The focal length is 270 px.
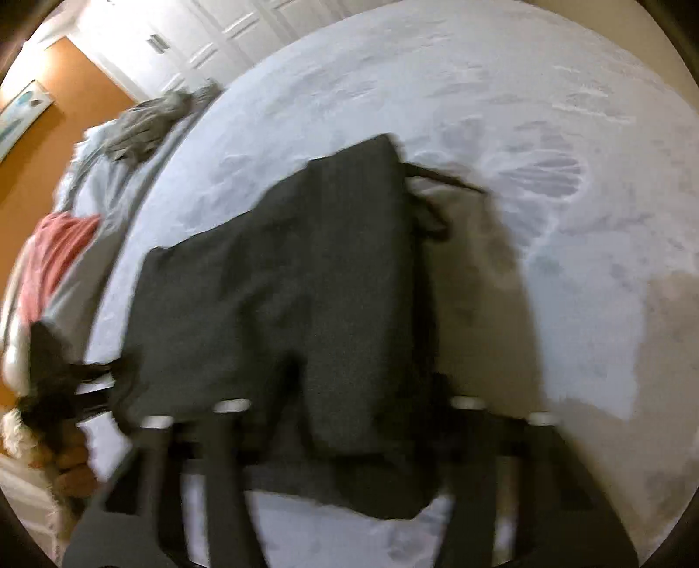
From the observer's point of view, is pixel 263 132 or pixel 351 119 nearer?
pixel 351 119

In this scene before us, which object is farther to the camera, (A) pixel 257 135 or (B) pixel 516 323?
(A) pixel 257 135

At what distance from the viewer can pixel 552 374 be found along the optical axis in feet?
0.252

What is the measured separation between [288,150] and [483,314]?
24.4 centimetres

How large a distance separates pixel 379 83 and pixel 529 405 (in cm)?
31.7

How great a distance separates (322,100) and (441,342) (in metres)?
0.321

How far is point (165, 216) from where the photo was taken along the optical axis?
39.8 centimetres

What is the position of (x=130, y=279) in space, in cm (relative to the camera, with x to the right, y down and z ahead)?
(-39.4, -0.8, 37.2)

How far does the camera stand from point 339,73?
0.315 meters

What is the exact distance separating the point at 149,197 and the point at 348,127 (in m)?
0.707

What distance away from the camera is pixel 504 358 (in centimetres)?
9.0

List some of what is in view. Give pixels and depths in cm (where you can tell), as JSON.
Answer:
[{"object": "thin dark drawstring", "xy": [441, 178], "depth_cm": 13.5}, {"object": "red garment", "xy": [56, 258]}, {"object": "pants", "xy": [284, 270]}, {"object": "grey garment", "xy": [149, 126], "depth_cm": 78.4}, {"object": "orange wall", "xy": [59, 103]}, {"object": "bed cover", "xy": [547, 108]}]

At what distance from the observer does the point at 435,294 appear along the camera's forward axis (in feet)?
0.377

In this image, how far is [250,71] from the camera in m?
0.928

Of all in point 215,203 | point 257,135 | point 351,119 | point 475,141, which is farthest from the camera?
point 257,135

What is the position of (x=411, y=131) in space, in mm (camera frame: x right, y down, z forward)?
(48, -114, 173)

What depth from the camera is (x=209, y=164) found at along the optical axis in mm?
390

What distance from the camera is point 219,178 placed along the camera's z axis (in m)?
0.322
